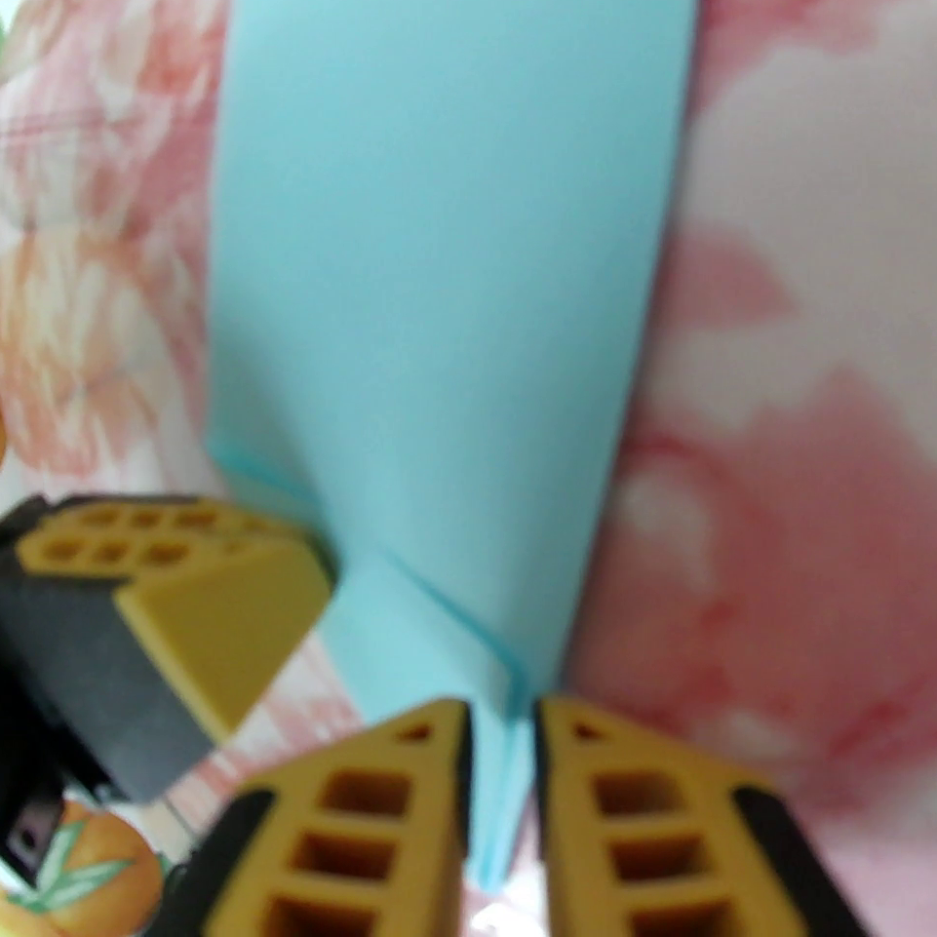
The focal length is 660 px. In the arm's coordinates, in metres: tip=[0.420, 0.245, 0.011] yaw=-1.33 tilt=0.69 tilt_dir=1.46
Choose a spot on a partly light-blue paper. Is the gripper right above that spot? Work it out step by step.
Partly light-blue paper: at (448, 124)
Where the gripper would land: (556, 709)
Gap right in the image ≈ -0.015 m
Gap up in the image ≈ 0.087 m
Image right, in the arm's axes = (cos(yaw), sin(yaw)) = (cos(-1.33), sin(-1.33)) = (0.238, -0.971)
Image up, in the arm's axes = (-sin(yaw), cos(yaw)) = (0.971, 0.238)
Move = gap right · image right + gap up · image up = -0.015 · (0.238, -0.971) + 0.087 · (0.971, 0.238) = (0.081, 0.035) m
New position = tip + move = (0.420, 0.245) + (0.081, 0.035) = (0.501, 0.280) m
Distance to move = √(0.081² + 0.035²) = 0.088 m
Lined up (within 0.02 m)? 0.088 ≥ 0.02, so no
